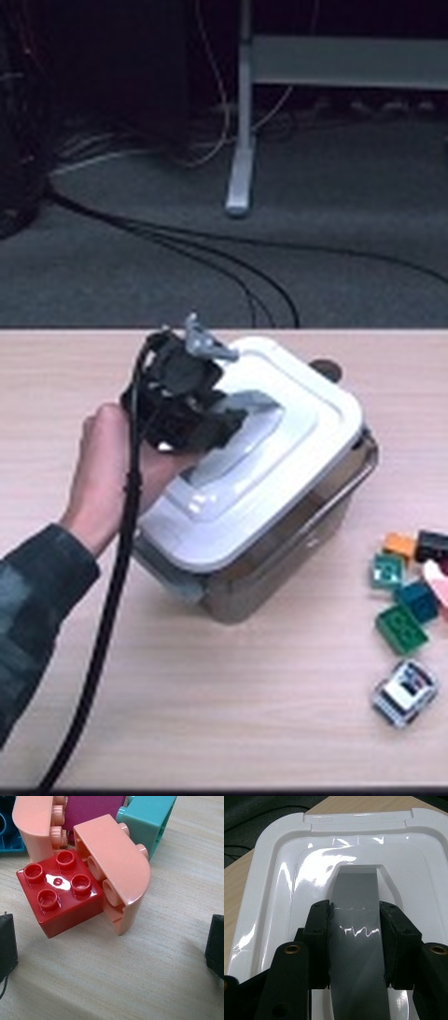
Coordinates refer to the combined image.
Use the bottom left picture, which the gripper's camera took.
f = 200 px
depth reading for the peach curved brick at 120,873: 8.1 centimetres
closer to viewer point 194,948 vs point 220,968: point 220,968
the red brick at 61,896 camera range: 8.9 centimetres
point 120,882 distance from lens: 8.0 centimetres
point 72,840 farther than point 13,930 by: 4.5 centimetres
